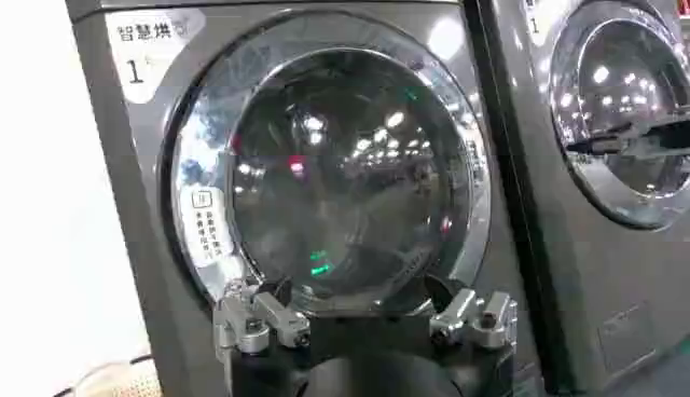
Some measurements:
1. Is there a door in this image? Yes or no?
Yes.
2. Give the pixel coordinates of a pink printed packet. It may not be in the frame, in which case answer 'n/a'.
n/a
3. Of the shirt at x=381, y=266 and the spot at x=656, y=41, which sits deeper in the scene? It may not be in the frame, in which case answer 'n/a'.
n/a
